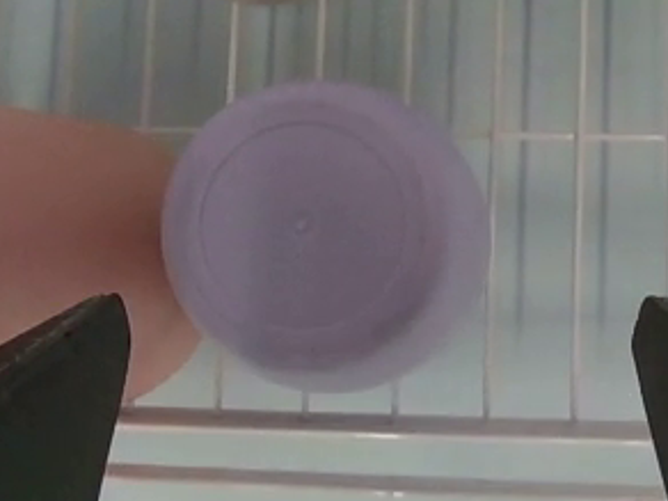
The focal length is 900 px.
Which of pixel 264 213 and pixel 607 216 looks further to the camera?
pixel 607 216

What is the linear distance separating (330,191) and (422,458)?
0.166 meters

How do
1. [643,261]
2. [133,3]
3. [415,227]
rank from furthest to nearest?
1. [133,3]
2. [643,261]
3. [415,227]

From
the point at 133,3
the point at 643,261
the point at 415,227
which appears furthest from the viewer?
the point at 133,3

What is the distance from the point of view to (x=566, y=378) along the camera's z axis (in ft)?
0.974

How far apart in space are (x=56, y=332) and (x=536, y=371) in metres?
0.204

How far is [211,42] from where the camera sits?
1.022 feet

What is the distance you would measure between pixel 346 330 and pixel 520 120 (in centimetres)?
16.1

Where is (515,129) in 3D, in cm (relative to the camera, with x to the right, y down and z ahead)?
(6.2, -4.1, 29.9)

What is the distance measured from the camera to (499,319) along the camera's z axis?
299mm

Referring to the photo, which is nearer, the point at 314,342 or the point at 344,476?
the point at 314,342

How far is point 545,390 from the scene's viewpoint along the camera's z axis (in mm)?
298

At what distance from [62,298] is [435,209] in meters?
0.078

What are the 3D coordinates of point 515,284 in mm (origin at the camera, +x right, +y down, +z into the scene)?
(61, 11, 299)

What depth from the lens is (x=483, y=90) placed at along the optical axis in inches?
11.84

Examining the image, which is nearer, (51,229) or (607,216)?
(51,229)

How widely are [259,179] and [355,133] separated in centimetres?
1.9

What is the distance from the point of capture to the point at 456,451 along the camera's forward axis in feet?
0.990

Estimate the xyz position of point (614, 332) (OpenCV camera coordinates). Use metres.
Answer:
(0.093, 0.027, 0.294)

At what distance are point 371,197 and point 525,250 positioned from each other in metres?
0.150

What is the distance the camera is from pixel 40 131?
0.200m

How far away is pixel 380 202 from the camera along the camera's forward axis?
0.160 metres

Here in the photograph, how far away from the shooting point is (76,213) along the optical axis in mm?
190
